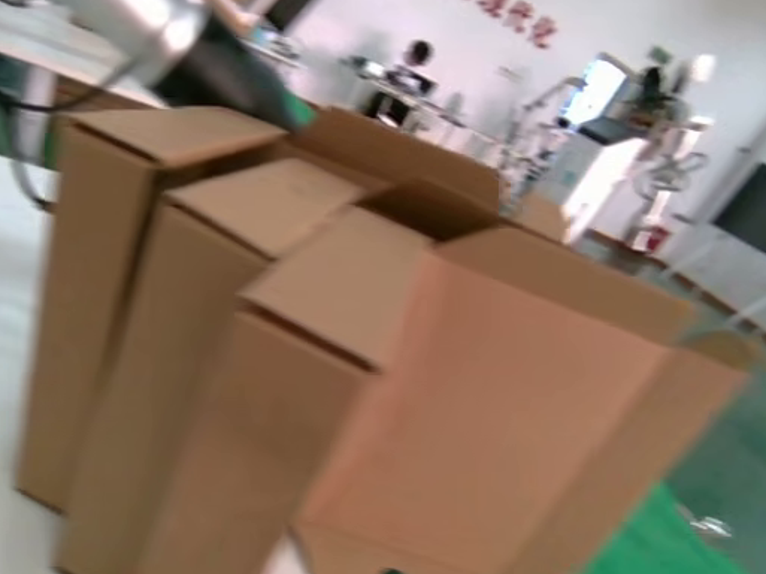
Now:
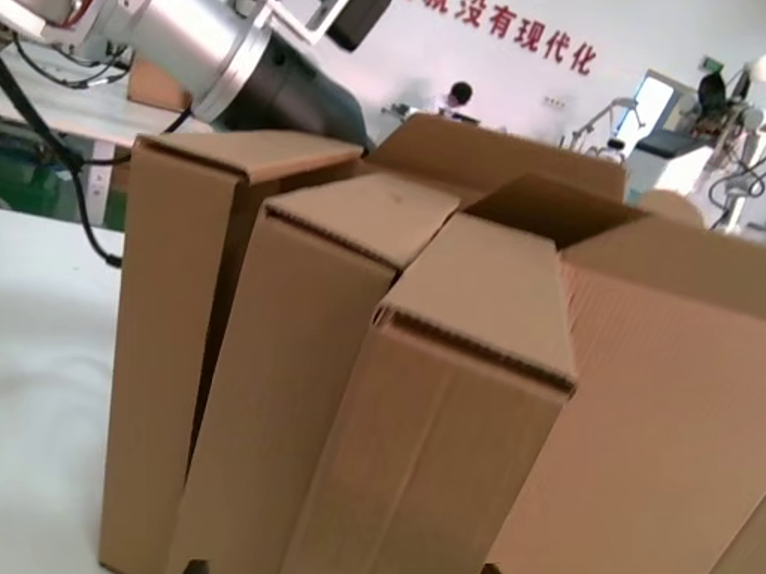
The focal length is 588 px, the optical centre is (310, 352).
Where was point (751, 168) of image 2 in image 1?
[677, 163]
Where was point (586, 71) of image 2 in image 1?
[543, 44]
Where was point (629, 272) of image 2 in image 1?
[494, 268]
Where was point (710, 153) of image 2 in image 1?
[640, 144]
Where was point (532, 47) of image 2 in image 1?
[495, 13]
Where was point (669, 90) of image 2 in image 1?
[621, 74]
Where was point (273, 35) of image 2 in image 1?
[206, 12]
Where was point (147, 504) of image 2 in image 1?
[60, 437]
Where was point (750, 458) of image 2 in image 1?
[577, 429]
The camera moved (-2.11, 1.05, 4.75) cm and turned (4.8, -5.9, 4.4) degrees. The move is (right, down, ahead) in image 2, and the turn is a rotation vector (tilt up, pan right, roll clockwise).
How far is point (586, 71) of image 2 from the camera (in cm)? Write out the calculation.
Same point in image 1: (543, 44)
Lens distortion: small
Corrected for the turn = (543, 44) rotated by (-4.8, 5.9, -4.4) degrees = (582, 73)
Parallax in x = 582 - 586 = -4 px, too small to triangulate
Depth ≈ 565.4 cm
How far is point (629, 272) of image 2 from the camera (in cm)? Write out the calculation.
Same point in image 1: (494, 268)
Lens distortion: small
Corrected for the turn = (494, 268) rotated by (-4.8, 5.9, -4.4) degrees = (555, 299)
Parallax in x = 555 - 629 = -74 px
Pixels from centre = 555 - 310 = 245 px
Depth = (focal length * move right - pixels from centre * move ahead) / parallax = (588 * (-2.11) - 245 * 4.75) / (-74) = (-1240.68 - 1163.75) / (-74) = -2404.43 / (-74) = 32.5 cm
